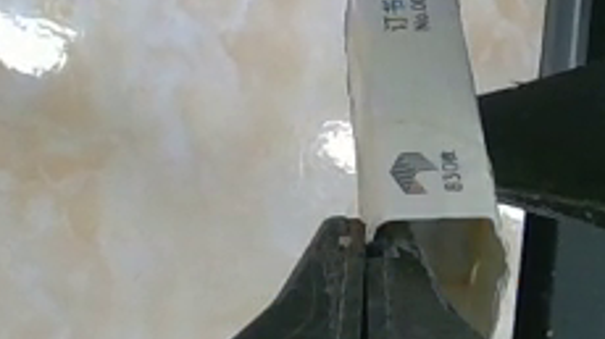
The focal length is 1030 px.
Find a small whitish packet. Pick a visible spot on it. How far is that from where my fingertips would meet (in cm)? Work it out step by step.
Where the fingertips would meet: pixel (367, 244), depth ~ 14.9 cm
Small whitish packet: pixel (427, 177), depth ~ 13.3 cm
Ahead = object depth - fingertip depth = 13.3 - 14.9 = -1.6 cm
Right of the fingertips ~ 0.8 cm
Down from the fingertips ~ -1.1 cm
Total distance = sqrt(ahead**2 + right**2 + down**2) = sqrt((-1.6)**2 + 0.8**2 + (-1.1)**2) = 2.1 cm
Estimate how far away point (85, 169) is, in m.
0.301
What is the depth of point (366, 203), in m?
0.132
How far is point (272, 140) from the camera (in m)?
0.347
